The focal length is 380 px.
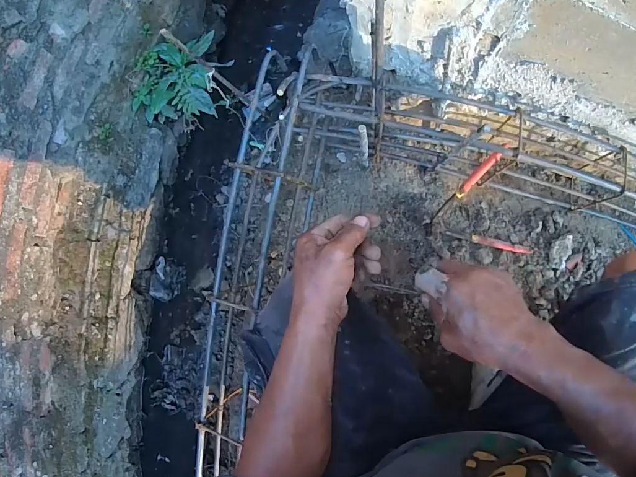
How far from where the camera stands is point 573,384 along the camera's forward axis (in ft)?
0.791

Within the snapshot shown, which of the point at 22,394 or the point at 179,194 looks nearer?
the point at 22,394

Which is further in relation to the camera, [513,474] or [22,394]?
[22,394]

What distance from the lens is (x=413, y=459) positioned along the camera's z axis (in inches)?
12.57

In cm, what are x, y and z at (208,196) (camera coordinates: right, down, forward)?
(-30.1, -11.7, 101.9)

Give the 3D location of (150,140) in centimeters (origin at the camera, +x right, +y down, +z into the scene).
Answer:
(-40.7, -24.2, 84.0)

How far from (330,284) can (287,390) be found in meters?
0.109

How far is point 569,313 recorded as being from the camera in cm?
37.4

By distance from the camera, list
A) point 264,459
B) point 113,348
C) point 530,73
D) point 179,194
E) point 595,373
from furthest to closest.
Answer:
point 179,194, point 113,348, point 530,73, point 264,459, point 595,373

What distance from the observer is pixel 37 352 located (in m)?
0.621

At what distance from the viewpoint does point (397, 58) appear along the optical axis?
20.12 inches

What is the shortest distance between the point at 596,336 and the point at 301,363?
0.326m

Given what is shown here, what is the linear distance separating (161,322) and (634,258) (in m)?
1.069

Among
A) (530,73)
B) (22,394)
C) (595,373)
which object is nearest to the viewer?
(595,373)

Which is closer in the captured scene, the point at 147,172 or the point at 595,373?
the point at 595,373

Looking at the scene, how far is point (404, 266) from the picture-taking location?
694 millimetres

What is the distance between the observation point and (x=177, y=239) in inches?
40.27

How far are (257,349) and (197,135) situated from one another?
83.7 centimetres

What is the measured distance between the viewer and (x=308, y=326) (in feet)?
1.123

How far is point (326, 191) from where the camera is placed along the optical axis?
28.64 inches

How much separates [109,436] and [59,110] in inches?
30.33

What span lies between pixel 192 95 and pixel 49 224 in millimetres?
419

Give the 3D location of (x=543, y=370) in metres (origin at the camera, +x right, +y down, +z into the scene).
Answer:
(0.180, 0.104, 0.254)
